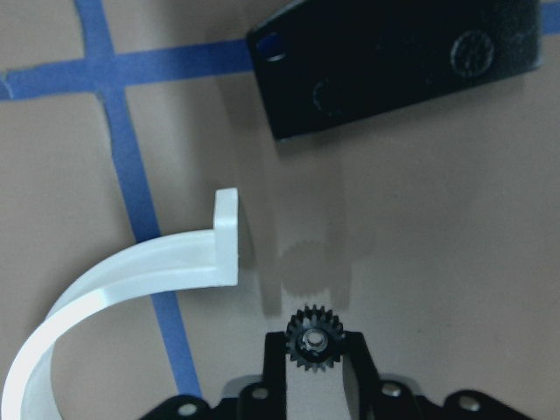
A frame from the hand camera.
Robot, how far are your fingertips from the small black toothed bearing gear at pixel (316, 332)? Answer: Approx. 16 millimeters
